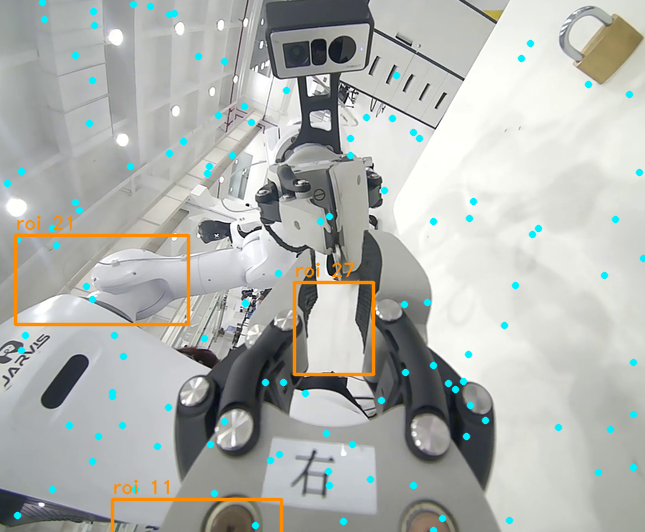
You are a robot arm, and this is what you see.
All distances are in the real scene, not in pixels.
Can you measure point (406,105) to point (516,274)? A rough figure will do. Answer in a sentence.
As the crow flies, point (406,105) to point (516,274) is 2.1 metres.

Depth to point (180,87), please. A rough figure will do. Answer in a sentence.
Looking through the camera, point (180,87) is about 4.2 metres away.

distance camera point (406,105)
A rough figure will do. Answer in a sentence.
The distance between the camera and point (406,105) comes out to 1.9 metres.

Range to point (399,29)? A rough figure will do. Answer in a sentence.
Looking through the camera, point (399,29) is about 1.6 metres away.

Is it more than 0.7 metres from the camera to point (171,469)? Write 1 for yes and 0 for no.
0

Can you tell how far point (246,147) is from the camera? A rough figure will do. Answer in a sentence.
Point (246,147) sits 5.9 metres from the camera.

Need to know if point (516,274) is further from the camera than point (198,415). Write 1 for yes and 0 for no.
1

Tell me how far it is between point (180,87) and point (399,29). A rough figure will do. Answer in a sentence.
A straight line from point (180,87) to point (399,29) would be 4.2 metres long.

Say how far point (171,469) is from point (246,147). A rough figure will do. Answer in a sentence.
Point (171,469) and point (246,147) sit about 6.6 metres from each other.

